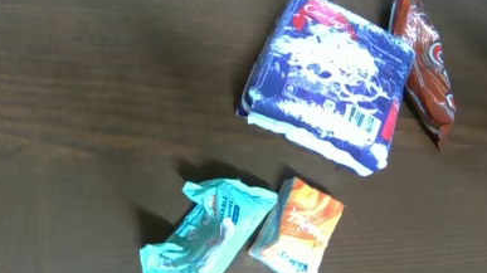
Quick one: is the snack packet at (290, 245) under 5 inches wide? Yes.
Let me know the depth of the teal packet at (186, 262). In inches, please. No need to be exact. 12
